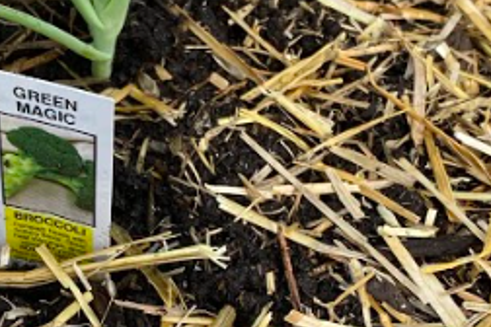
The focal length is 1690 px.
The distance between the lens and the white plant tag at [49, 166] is 66 centimeters.
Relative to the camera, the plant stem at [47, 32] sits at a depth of 70 centimeters.
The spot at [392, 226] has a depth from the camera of 73 centimeters.
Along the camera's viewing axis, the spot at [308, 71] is 77 centimeters out.
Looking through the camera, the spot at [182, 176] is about 73 centimeters away.
